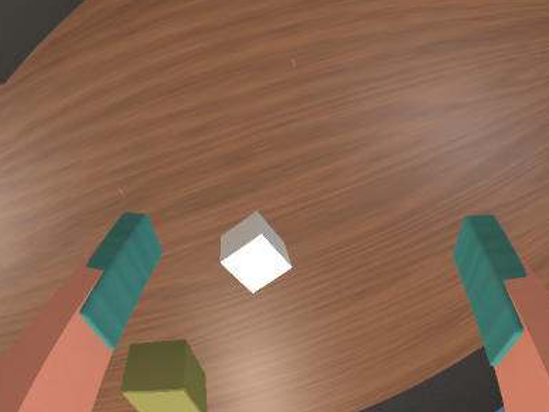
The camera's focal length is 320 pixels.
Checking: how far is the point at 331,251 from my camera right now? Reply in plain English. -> The point at 331,251 is at a depth of 12.6 centimeters.
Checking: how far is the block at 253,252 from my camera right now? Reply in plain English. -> The block at 253,252 is at a depth of 10.1 centimeters.
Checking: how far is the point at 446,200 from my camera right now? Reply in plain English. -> The point at 446,200 is at a depth of 12.5 centimeters.
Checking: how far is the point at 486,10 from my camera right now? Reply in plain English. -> The point at 486,10 is at a depth of 9.0 centimeters.
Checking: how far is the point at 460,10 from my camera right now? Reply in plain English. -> The point at 460,10 is at a depth of 9.0 centimeters.
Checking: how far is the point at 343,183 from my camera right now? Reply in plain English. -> The point at 343,183 is at a depth of 11.4 centimeters.
